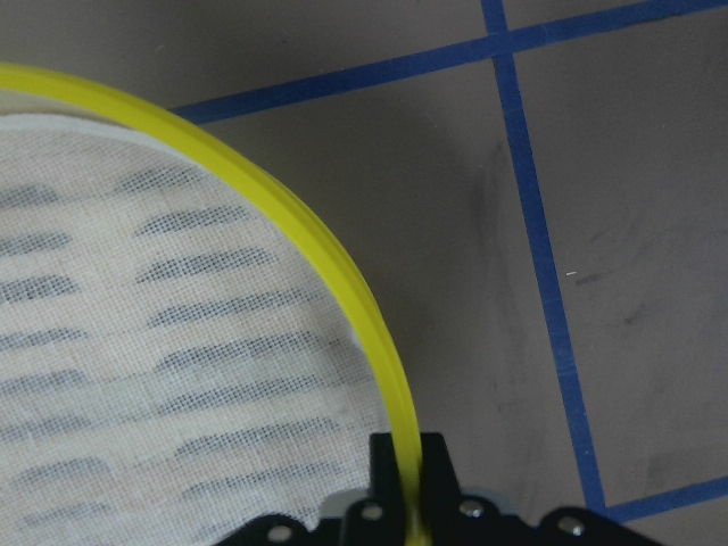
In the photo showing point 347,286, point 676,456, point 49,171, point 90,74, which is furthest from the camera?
point 676,456

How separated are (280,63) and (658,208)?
193 mm

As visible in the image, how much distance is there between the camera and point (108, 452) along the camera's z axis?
17.2cm

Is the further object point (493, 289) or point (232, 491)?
point (493, 289)

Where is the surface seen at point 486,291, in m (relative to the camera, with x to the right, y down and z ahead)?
(0.055, 0.011, 0.253)

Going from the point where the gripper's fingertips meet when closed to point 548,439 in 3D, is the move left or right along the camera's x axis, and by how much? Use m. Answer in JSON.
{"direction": "right", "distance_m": 0.077}

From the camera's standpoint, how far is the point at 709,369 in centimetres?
26.0

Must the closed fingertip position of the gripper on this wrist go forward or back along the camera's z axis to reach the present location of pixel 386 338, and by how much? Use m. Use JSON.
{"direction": "back", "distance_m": 0.021}

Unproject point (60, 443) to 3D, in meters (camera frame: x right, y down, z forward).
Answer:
(-0.101, 0.057, 0.170)

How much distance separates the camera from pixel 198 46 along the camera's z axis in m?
0.240

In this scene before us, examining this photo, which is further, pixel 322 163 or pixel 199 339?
pixel 322 163

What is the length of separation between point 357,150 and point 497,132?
0.219ft

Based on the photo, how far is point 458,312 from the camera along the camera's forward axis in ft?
0.830

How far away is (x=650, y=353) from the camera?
25.8 centimetres

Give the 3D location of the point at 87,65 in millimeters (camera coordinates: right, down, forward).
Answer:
(-129, -93, 238)

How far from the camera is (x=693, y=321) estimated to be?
0.846 feet

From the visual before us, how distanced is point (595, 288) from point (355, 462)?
0.152 meters

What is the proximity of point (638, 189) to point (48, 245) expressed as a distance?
0.815ft

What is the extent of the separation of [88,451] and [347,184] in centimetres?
14.9

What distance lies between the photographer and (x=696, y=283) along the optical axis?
25.7 centimetres

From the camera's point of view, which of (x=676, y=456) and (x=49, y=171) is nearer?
(x=49, y=171)

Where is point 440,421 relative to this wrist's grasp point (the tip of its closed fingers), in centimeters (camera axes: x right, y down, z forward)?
(2.3, 1.4, 9.6)

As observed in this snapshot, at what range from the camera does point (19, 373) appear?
0.547 ft

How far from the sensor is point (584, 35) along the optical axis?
0.811 feet

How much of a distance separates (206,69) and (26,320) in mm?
135

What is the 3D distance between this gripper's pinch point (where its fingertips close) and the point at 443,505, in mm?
43

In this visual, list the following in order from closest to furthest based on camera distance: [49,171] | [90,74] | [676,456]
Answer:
[49,171] < [90,74] < [676,456]
